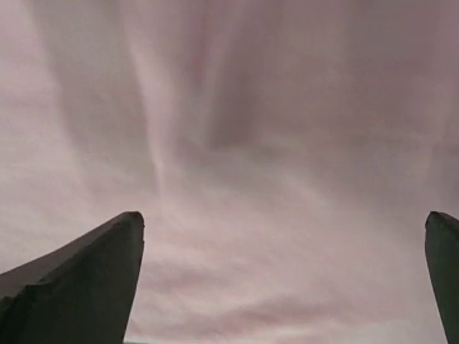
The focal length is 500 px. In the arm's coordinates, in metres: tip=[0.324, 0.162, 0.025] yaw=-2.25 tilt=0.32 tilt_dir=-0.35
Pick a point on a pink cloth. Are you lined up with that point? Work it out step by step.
Pink cloth: at (287, 55)
Spot straight below the gripper: (287, 197)
Gap right in the picture ≈ 0.001 m
Gap up in the picture ≈ 0.050 m
Picture right, in the arm's axes = (cos(yaw), sin(yaw)) = (cos(-2.25), sin(-2.25)) = (-0.628, -0.778)
Picture up, in the arm's axes = (-sin(yaw), cos(yaw)) = (0.778, -0.628)
Move = gap right · picture right + gap up · picture up = 0.001 · (-0.628, -0.778) + 0.050 · (0.778, -0.628) = (0.038, -0.032) m
New position = tip + move = (0.324, 0.162) + (0.038, -0.032) = (0.362, 0.130) m
Length of the move = √(0.038² + (-0.032)²) = 0.050 m
Lined up (within 0.02 m)? 0.050 ≥ 0.02, so no
